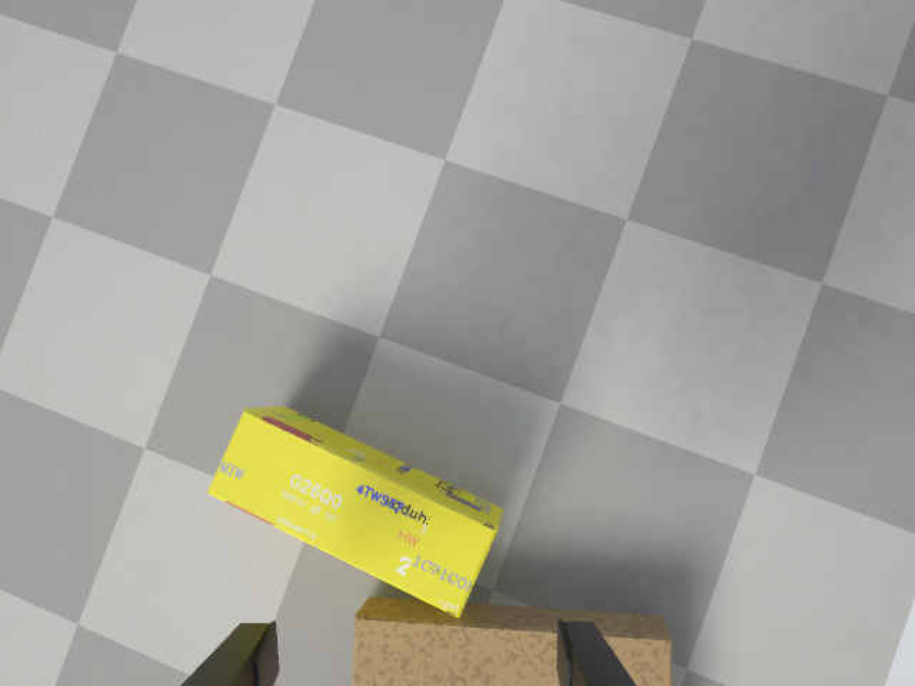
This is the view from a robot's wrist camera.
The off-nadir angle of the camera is 7°.
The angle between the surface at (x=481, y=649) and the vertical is 90°.
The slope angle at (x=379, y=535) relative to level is 0°.
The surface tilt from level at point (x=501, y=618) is 90°.
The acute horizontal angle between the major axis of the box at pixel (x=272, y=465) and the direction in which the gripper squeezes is 24°.
